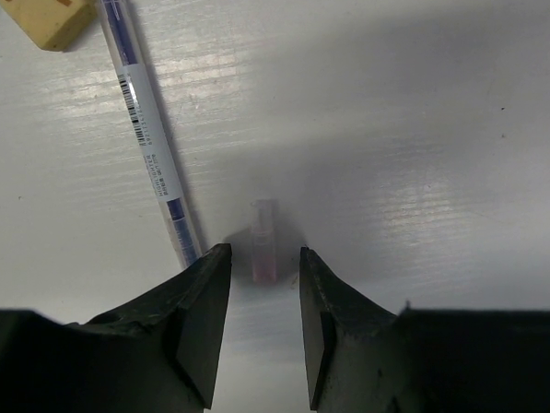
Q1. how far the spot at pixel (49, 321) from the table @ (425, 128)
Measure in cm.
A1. approx 13.1 centimeters

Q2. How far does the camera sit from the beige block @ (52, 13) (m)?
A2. Close to 0.113 meters.

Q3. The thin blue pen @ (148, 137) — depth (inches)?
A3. Close to 5.1 inches.

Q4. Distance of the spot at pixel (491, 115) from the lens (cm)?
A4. About 13.3 centimeters.

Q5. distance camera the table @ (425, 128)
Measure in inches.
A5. Close to 5.3 inches.

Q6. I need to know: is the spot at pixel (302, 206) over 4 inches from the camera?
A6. yes

